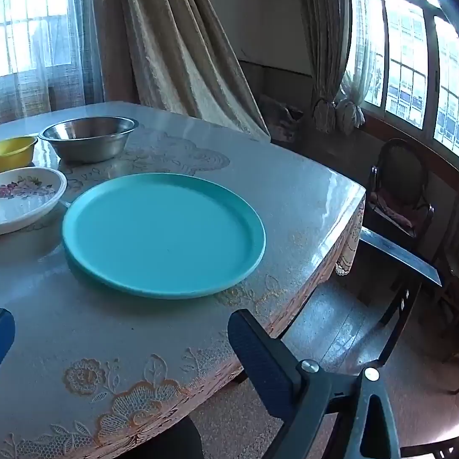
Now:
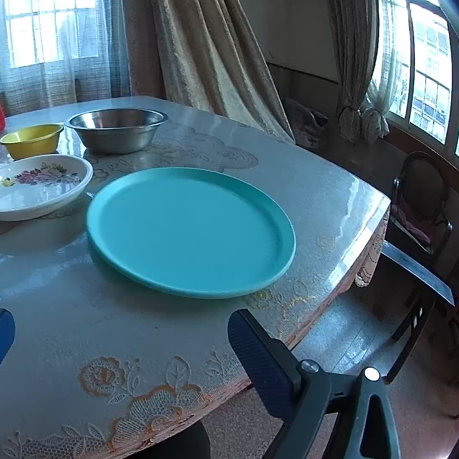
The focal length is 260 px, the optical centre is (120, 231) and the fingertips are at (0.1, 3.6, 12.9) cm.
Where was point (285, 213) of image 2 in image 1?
[256, 212]
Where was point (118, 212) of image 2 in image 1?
[92, 221]
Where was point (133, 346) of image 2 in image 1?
[111, 347]
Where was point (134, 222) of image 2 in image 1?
[108, 230]
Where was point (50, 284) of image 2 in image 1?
[32, 294]
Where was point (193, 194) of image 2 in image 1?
[165, 199]
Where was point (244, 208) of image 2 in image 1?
[216, 209]
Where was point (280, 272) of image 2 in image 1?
[251, 269]
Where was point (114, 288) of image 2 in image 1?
[90, 294]
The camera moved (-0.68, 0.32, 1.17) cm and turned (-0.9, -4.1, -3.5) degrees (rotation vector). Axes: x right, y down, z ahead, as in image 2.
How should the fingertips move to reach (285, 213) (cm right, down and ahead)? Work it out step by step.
Same point in image 1: (256, 212)
Lens distortion: too large to triangulate
Depth ≈ 25.7 cm
Right of the camera ≈ 19.2 cm
Down from the camera ≈ -2.1 cm
Offset = (right, down, depth) − fingertips = (19.2, -2.1, 25.7) − (0.1, 3.6, 12.9) = (19.1, -5.7, 12.8) cm
Between the fingers? no
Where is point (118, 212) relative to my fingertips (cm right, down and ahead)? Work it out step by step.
Same point in image 1: (92, 221)
Lens distortion: small
With the camera's turn undone = (92, 221) rotated by (0.9, 4.1, 3.5) degrees = (111, 216)
Parallax in x = 111 − 118 = -7 px, too small to triangulate
Depth ≈ 25.2 cm
Right of the camera = (x − centre x) × depth ÷ focal length = (118 − 120) × 25.2 ÷ 260 = -0.2 cm
Down from the camera = (y − centre y) × depth ÷ focal length = (212 − 231) × 25.2 ÷ 260 = -1.8 cm
Offset = (right, down, depth) − fingertips = (-0.2, -1.8, 25.2) − (0.1, 3.6, 12.9) = (-0.3, -5.4, 12.3) cm
Between the fingers? no
